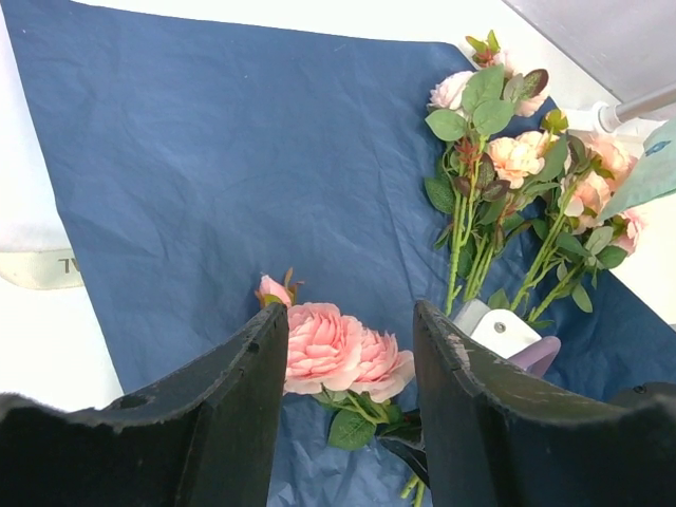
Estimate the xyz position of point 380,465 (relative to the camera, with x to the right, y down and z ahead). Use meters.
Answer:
(0.035, 0.171, 0.366)

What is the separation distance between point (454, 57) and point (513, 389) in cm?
49.8

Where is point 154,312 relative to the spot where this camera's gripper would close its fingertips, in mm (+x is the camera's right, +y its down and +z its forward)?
(-116, 17, 135)

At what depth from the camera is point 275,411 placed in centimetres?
12.2

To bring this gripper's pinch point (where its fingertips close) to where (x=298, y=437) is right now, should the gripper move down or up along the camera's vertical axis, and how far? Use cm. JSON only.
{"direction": "down", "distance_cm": 11.6}

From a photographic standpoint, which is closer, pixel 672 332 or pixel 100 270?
pixel 100 270

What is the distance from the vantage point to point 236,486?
83mm

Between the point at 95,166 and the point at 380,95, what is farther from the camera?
the point at 380,95

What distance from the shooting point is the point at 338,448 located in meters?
0.349

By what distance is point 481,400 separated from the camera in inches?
2.78

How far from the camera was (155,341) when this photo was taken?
276 millimetres

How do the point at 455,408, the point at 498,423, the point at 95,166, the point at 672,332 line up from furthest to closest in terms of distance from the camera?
the point at 672,332
the point at 95,166
the point at 455,408
the point at 498,423

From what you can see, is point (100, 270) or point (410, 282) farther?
point (410, 282)

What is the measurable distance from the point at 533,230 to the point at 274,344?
1.466 feet

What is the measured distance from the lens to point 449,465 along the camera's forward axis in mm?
90

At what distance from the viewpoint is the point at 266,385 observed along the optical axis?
0.362ft

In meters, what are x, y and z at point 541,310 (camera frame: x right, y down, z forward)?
(0.210, 0.058, 0.461)

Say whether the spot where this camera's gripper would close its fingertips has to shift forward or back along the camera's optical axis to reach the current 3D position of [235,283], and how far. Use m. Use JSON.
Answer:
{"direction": "forward", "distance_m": 0.196}

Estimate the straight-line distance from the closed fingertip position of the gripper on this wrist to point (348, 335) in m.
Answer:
0.160

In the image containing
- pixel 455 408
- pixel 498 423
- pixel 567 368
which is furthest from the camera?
pixel 567 368

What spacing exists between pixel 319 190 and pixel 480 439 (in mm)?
339

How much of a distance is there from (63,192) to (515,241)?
16.39 inches

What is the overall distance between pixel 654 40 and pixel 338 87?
1.603 feet

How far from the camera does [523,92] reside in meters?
0.439

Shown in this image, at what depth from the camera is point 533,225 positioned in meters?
0.484

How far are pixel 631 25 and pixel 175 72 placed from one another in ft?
1.959

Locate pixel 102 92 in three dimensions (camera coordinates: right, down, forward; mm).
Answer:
(-166, -114, 328)
